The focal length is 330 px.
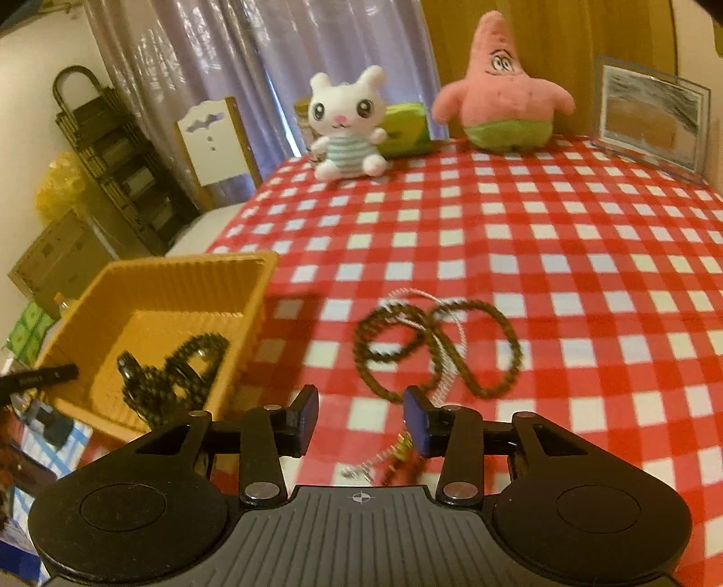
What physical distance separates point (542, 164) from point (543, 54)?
0.23 meters

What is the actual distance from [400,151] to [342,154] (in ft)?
0.38

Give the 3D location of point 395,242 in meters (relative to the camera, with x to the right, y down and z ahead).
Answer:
(0.040, -0.080, 0.387)

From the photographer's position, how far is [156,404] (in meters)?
0.24

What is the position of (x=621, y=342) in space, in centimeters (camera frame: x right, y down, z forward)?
(21.5, 2.5, 21.6)

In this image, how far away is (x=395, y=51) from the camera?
1085mm

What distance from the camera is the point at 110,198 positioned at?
58.20 inches

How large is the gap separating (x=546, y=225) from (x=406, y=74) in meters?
1.22

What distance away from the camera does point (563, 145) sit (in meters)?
0.47

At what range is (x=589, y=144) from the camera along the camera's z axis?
45.2cm

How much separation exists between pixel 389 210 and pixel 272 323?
0.22m

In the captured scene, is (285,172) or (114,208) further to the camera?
(114,208)

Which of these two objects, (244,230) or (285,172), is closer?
(244,230)

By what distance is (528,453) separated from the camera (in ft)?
0.21

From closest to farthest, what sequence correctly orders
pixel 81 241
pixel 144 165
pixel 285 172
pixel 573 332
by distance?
pixel 573 332
pixel 285 172
pixel 81 241
pixel 144 165

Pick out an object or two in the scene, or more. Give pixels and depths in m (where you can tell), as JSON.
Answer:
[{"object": "tray", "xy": [180, 288], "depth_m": 0.354}, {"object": "white bunny plush", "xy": [348, 127], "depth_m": 0.458}, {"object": "brown bead necklace", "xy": [452, 347]}, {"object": "pink star plush", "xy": [500, 95], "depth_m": 0.395}]

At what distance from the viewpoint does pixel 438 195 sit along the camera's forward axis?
0.44 metres

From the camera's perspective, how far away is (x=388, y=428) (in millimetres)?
233
